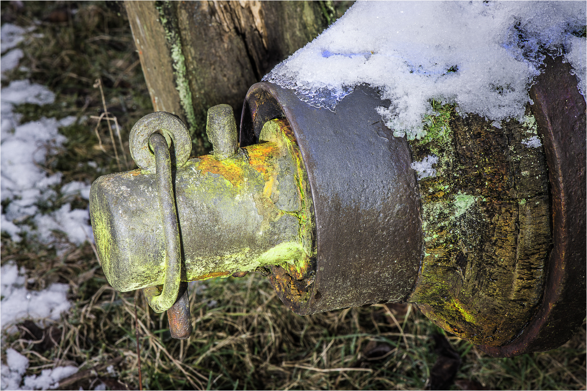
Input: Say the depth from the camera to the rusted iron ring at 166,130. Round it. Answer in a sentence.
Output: The estimated depth of the rusted iron ring at 166,130 from the camera is 43 cm.
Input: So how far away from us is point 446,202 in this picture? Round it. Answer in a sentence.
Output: The range from the camera to point 446,202 is 44 cm.
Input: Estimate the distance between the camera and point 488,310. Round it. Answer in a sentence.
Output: From the viewpoint of this photo, point 488,310 is 47 cm away.
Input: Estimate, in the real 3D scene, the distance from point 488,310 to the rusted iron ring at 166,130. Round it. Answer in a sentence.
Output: Measured in 3D, the distance from point 488,310 to the rusted iron ring at 166,130 is 26 cm.
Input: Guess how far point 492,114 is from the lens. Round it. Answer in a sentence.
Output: The estimated depth of point 492,114 from the camera is 45 cm.
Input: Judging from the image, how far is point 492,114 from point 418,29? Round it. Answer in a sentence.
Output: Between point 492,114 and point 418,29, the distance is 9 cm.
